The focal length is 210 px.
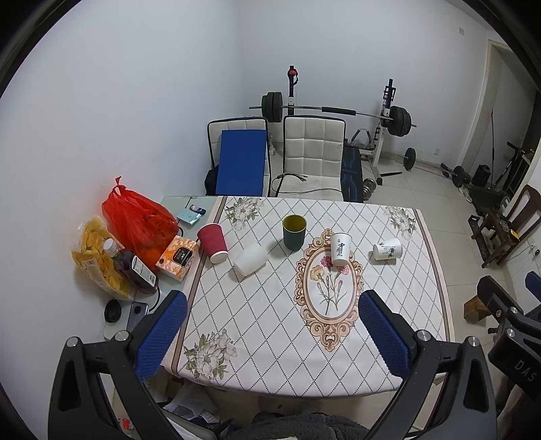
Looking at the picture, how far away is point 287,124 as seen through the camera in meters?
1.184

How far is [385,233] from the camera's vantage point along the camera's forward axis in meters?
0.692

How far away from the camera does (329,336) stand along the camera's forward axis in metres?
0.489

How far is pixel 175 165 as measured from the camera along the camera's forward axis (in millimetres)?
958

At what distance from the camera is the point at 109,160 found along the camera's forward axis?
0.528m

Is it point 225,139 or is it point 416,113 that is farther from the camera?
point 416,113

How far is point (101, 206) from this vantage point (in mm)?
525

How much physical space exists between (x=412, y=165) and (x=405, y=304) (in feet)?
7.633

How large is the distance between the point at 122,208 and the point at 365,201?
1.852 meters

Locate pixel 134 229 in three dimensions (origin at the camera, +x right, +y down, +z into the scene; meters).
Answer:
(-0.440, 0.001, 0.561)

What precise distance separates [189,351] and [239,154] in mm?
1090

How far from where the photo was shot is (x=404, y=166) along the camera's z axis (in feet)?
7.327

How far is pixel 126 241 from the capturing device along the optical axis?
0.564 metres

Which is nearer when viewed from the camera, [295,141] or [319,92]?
[295,141]

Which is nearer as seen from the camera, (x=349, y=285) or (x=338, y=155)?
(x=349, y=285)

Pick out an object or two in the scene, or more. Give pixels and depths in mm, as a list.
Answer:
- counter [271,338]: 497 mm

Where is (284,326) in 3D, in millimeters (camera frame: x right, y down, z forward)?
(34, 260, 518)

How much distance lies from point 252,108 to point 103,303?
2016 mm
